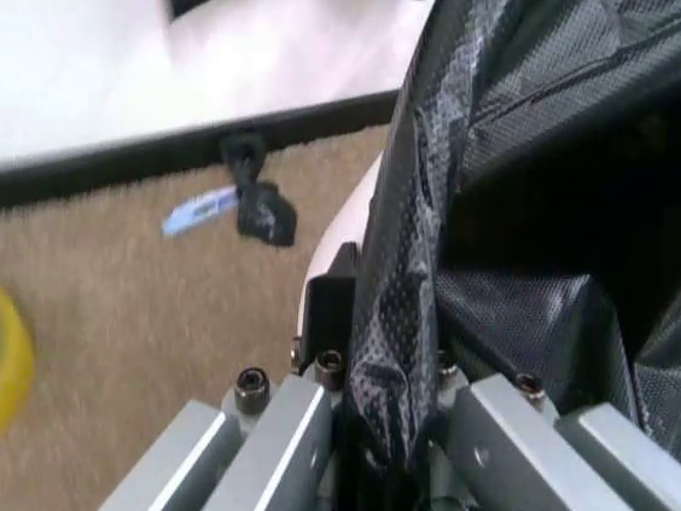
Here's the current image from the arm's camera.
Operator: Say whether the point at (x=320, y=22) sits closer to the lens than the point at (x=469, y=411) does. True or false?
Robot: false
Operator: Say whether the point at (x=540, y=505) sits closer to the lens than the point at (x=3, y=105) does. True or false?
Robot: true
Operator: Say whether the point at (x=39, y=445) sits closer to the lens than the point at (x=48, y=262) does. True or false?
Robot: true
